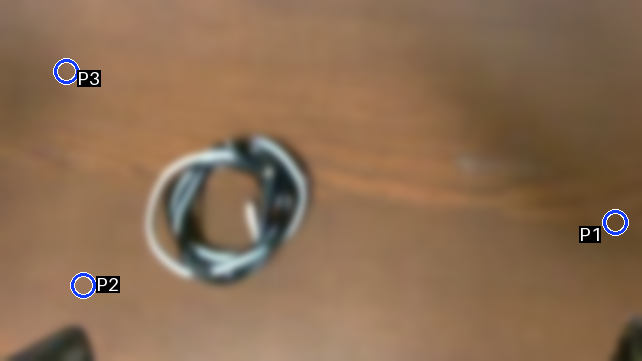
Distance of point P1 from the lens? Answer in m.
0.42 metres
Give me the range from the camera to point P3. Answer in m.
0.56 metres
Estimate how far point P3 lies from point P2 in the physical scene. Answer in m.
0.23 metres
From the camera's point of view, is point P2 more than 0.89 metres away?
No
